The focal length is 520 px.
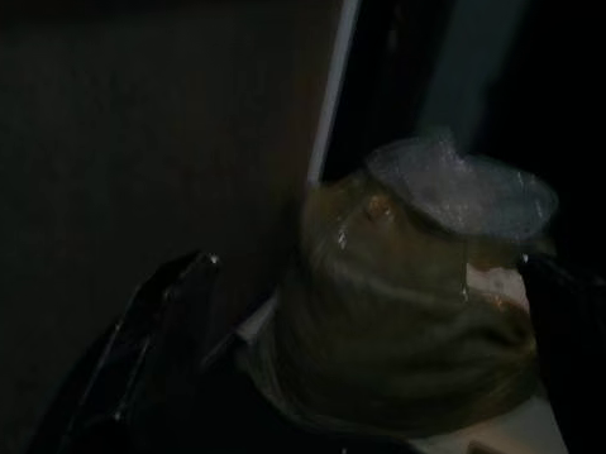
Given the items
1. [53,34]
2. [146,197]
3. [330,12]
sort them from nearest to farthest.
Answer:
[53,34]
[146,197]
[330,12]

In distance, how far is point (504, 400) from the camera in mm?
1009

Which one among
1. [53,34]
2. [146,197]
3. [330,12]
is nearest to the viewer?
[53,34]

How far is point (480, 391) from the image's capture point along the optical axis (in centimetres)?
93.1

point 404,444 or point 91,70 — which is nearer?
point 91,70

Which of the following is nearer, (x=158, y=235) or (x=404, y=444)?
(x=158, y=235)

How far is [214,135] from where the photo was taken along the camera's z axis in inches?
28.09

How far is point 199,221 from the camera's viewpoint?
78.8cm

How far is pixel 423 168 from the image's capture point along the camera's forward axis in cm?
92.7

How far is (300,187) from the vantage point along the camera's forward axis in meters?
1.034

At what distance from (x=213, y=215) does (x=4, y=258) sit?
337 mm

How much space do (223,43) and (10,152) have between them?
0.282 metres

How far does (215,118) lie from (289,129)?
218mm

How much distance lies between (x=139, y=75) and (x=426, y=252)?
21.65 inches

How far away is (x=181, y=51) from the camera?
0.579 meters

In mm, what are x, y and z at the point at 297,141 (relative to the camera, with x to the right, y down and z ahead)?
(-9, -158, 939)

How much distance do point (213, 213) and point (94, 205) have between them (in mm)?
247

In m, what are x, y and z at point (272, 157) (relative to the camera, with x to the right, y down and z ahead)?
(-0.052, -0.121, 0.886)

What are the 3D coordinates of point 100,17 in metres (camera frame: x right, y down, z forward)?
(-0.185, -0.193, 0.473)

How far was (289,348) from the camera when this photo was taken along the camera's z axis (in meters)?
0.944

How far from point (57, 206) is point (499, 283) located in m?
0.667

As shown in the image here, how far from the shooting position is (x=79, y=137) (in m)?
0.521

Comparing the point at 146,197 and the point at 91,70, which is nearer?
the point at 91,70
